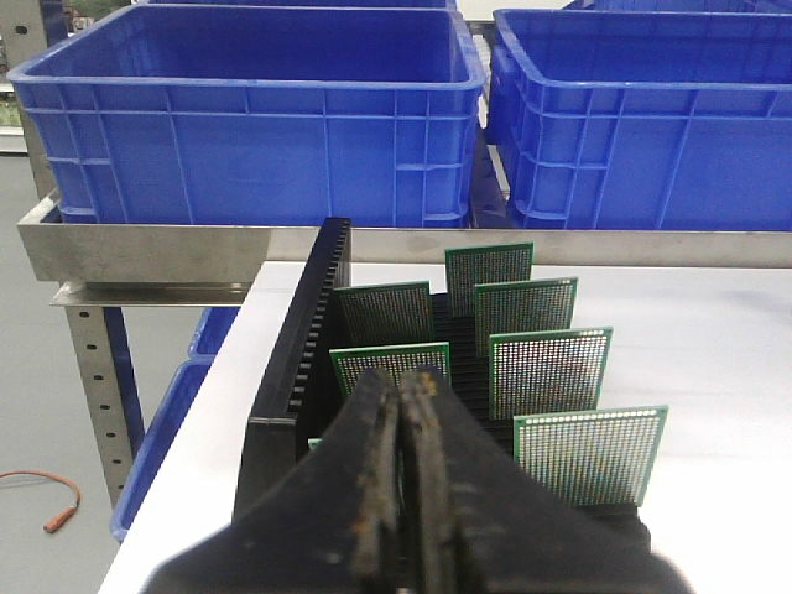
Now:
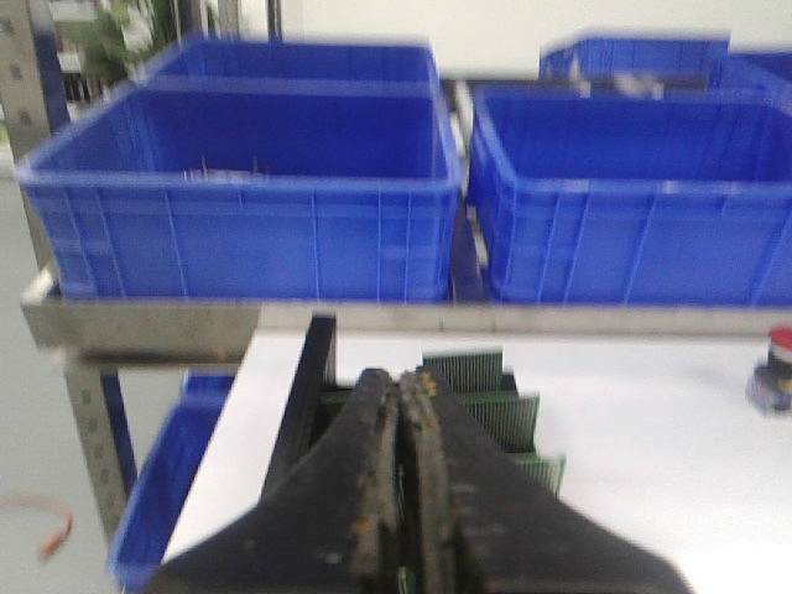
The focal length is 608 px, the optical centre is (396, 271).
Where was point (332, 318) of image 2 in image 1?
[344, 219]
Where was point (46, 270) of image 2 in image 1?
[47, 198]
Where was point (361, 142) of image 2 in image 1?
[375, 77]
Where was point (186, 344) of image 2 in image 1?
[191, 272]
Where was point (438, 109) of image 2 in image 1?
[457, 25]
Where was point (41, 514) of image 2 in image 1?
[49, 482]
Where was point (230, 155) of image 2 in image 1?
hidden
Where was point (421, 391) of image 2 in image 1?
on the gripper
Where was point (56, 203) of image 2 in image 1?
[52, 109]
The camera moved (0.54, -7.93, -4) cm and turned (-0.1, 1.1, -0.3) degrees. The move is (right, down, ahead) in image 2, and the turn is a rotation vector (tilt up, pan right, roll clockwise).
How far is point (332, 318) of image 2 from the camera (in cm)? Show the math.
Match in image 1: (344, 219)
Lens distortion: small
Without the rotation = (344, 219) rotated by (0.1, -1.1, 0.3) degrees = (332, 218)
Disparity in y = 218 - 318 = -100 px
Pixels from centre = 218 - 271 = -53 px
Depth = (focal length * move down - pixels from centre * move ahead) / disparity = (608 * (-7.93) - (-53) * (-4)) / (-100) = (-4821.44 - 212) / (-100) = -5033.44 / (-100) = 50.3 cm
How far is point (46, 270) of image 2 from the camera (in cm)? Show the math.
Match in image 1: (47, 198)
Lens distortion: small
Without the rotation = (47, 198) rotated by (0.1, -1.1, 0.3) degrees = (32, 194)
Disparity in y = 194 - 270 = -76 px
Pixels from centre = 194 - 271 = -77 px
Depth = (focal length * move down - pixels from centre * move ahead) / disparity = (608 * (-7.93) - (-77) * (-4)) / (-76) = (-4821.44 - 308) / (-76) = -5129.44 / (-76) = 67.5 cm
